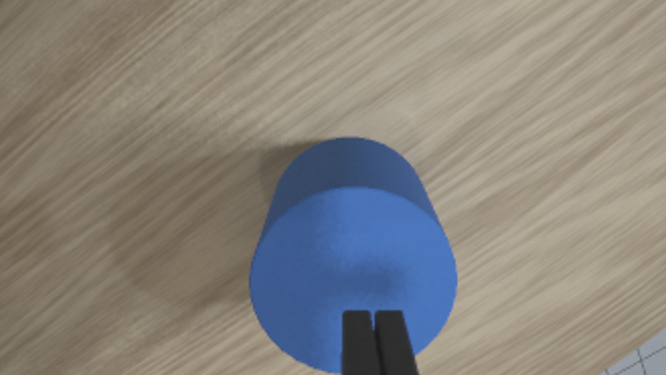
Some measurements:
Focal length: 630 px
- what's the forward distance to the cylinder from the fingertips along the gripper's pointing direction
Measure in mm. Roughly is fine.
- Approx. 57 millimeters.
